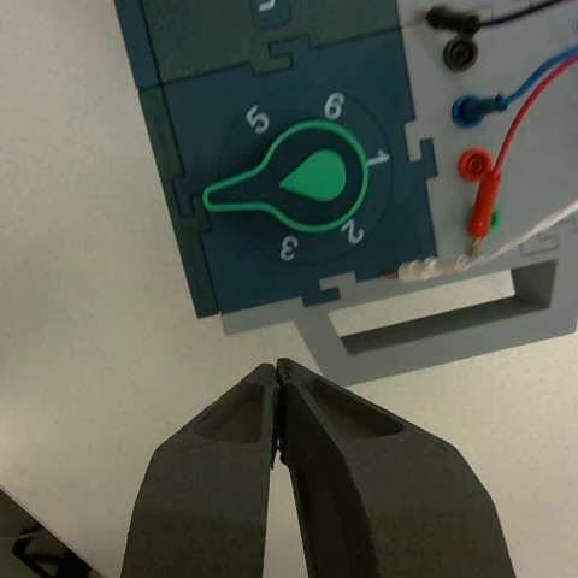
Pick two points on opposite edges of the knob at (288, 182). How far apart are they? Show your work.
Real size ≈ 3.8 cm
Edges: (266, 151), (323, 231)
Apparent size = √((323 - 266)² + (231 - 151)²) = 98 px
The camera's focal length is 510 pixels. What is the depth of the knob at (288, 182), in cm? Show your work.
Depth = focal length × real size / apparent size = 510 × 3.8 / 98 = 19.8 cm
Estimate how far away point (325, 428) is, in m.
0.09
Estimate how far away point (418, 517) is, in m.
0.07
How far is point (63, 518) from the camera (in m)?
0.35
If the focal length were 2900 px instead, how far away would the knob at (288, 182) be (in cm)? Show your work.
Depth = focal length × real size / apparent size = 2900 × 3.8 / 98 = 112.4 cm
